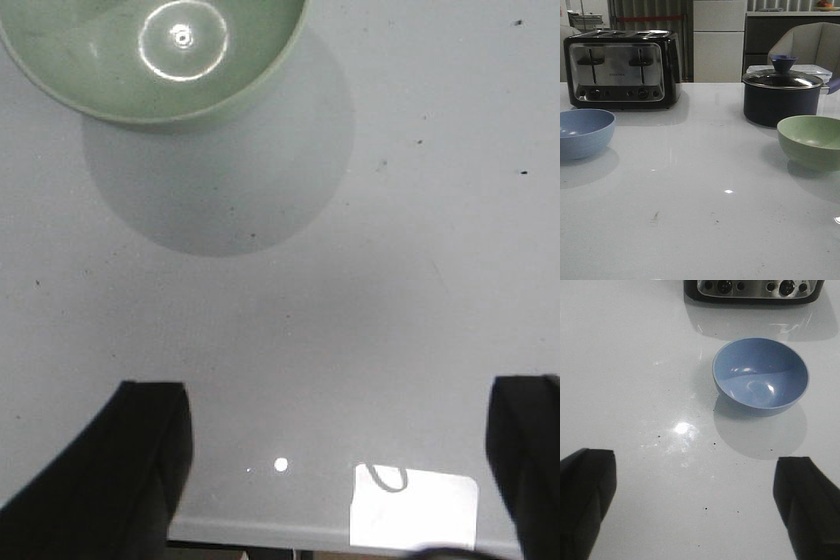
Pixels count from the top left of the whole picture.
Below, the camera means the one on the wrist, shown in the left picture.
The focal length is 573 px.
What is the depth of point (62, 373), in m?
0.274
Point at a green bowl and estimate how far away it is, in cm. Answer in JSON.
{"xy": [150, 57], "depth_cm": 30.0}
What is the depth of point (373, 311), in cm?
28.4
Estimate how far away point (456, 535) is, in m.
0.268
